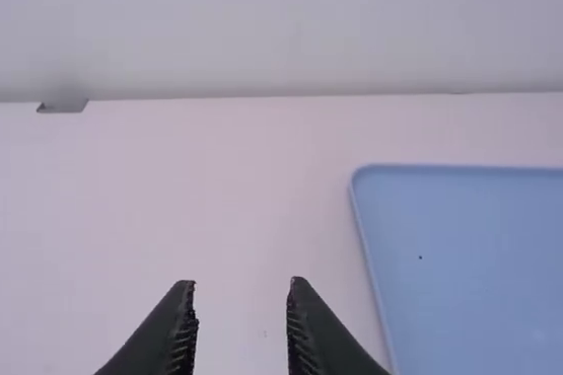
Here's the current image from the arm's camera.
Prompt: How far ahead of the fingertips is the blue tray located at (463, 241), measured along the gripper's pointing direction?
Response: Estimated 21.2 cm.

Prompt: gripper has to go left to reach the blue tray? Yes or no?
Response: No

